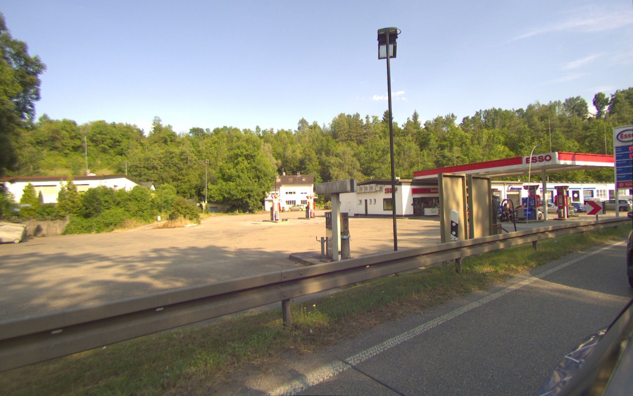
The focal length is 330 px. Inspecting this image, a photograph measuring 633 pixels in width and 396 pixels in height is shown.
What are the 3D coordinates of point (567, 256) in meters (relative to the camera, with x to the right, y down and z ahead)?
(6.22, 1.47, 7.98)

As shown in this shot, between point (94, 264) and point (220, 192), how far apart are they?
190ft

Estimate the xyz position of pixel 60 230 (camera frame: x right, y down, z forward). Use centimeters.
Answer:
(-2971, 410, 3859)

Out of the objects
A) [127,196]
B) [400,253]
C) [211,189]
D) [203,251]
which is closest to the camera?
[400,253]

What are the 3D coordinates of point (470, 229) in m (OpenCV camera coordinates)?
(4.01, 0.85, 8.32)

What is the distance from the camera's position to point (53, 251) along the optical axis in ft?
50.2

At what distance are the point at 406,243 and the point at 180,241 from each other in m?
11.8

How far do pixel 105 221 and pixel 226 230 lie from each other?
22030 mm

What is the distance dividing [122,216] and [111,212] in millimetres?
1989

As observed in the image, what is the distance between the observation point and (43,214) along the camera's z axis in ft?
127

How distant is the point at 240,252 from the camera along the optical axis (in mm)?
13584

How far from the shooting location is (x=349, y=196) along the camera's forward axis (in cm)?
4763

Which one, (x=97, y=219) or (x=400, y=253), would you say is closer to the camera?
(x=400, y=253)

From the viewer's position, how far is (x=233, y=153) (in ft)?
226

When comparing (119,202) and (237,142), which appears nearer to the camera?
(119,202)

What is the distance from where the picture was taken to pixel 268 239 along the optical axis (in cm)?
1826

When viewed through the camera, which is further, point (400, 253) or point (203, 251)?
point (203, 251)

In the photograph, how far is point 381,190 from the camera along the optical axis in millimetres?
41316

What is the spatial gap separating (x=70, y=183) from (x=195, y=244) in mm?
33199

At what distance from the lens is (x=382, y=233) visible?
2055 cm

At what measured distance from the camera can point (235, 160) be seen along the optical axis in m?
69.4

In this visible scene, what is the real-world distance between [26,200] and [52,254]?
3418 centimetres

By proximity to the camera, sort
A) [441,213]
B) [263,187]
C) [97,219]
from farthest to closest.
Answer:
[263,187] → [97,219] → [441,213]
